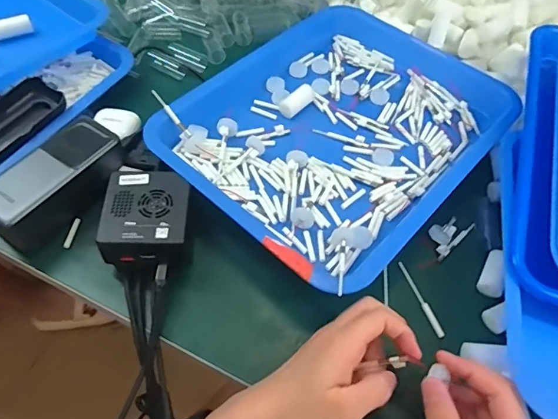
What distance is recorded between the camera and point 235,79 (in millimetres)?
494

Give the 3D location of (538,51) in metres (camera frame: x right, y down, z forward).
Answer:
(0.272, -0.165, 0.480)

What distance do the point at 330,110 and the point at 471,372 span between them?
29.9cm

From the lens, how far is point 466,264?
420mm

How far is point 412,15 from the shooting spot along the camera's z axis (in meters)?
0.594

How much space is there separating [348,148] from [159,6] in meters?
0.348

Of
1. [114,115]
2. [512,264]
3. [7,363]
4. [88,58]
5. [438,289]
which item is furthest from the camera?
[7,363]

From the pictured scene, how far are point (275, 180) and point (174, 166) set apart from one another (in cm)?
9.6

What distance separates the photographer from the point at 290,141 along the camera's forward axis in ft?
1.539

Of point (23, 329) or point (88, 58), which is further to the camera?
point (23, 329)

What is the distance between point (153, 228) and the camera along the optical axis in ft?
1.213

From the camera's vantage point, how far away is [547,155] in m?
0.407

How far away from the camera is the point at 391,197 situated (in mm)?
430

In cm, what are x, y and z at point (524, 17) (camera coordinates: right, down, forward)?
(30.7, -24.0, 57.3)

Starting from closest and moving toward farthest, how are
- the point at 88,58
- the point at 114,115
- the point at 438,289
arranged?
1. the point at 438,289
2. the point at 114,115
3. the point at 88,58

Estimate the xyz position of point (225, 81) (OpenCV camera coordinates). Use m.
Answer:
(-0.058, -0.140, 0.488)

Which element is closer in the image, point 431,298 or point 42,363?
point 431,298

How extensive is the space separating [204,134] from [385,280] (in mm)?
228

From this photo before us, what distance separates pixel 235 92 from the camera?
1.610ft

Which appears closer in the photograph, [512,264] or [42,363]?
[512,264]

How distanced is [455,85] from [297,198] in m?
0.252

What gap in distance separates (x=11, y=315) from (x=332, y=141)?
899mm

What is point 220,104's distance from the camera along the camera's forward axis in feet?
1.580
